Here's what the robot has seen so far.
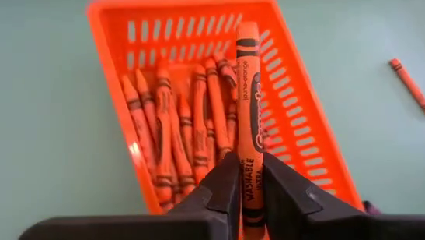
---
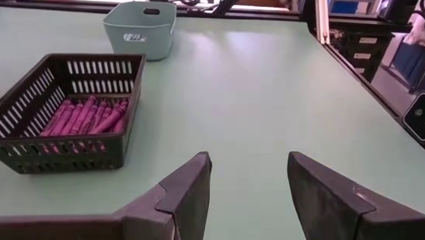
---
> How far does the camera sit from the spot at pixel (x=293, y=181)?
Around 0.097 m.
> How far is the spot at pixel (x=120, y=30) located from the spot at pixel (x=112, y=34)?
The distance is about 0.017 m.
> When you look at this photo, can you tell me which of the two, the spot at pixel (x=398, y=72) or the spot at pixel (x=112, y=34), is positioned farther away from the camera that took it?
My answer is the spot at pixel (x=398, y=72).
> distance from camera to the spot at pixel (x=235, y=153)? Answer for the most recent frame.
0.270 m or so.
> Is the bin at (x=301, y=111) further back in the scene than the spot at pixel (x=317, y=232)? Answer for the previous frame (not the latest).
yes
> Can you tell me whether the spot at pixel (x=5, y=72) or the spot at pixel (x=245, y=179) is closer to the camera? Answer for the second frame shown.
Going with the spot at pixel (x=245, y=179).
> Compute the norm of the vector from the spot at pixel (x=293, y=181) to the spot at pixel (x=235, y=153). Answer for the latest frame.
Roughly 0.173 m in a straight line.
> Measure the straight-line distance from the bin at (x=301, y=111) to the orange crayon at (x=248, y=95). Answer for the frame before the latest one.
Roughly 0.095 m.
